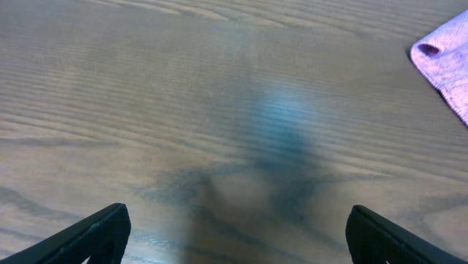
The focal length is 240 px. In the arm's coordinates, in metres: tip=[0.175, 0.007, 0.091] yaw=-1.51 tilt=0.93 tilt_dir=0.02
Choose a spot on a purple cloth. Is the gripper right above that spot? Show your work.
Purple cloth: at (439, 51)
Going straight down, the gripper lands at: (226, 235)
Gap right in the image ≈ 0.253 m
Gap up in the image ≈ 0.206 m
Image right, in the arm's axes = (cos(yaw), sin(yaw)) = (cos(-1.51), sin(-1.51)) = (0.061, -0.998)
Image up, in the arm's axes = (-sin(yaw), cos(yaw)) = (0.998, 0.061)
Move = gap right · image right + gap up · image up = 0.253 · (0.061, -0.998) + 0.206 · (0.998, 0.061) = (0.221, -0.240) m
Target = tip + move = (0.175, 0.007) + (0.221, -0.240) = (0.396, -0.233) m
Length of the move = √(0.221² + (-0.240)²) = 0.326 m
Lined up (within 0.02 m)? 0.326 ≥ 0.02, so no
